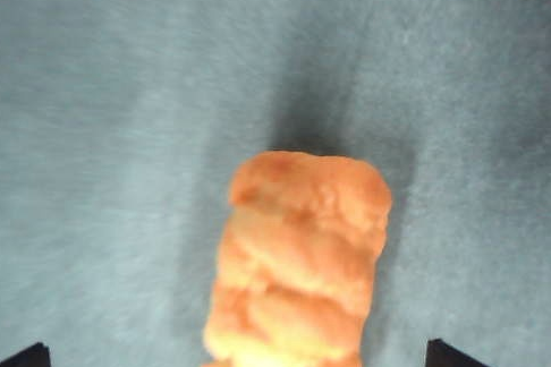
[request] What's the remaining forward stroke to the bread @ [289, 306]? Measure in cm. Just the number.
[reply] 4.0
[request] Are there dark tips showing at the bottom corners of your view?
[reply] Yes, a dark tip shows at each of the bottom corners.
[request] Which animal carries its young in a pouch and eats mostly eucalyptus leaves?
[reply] The koala carries its young in a pouch and eats mostly eucalyptus leaves.
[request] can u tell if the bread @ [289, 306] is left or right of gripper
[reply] right
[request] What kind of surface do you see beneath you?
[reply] A plain grey, fabric-like surface.
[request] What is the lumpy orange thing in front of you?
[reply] It looks like a piece of bread, perhaps a toy one, with a braided or ridged top.
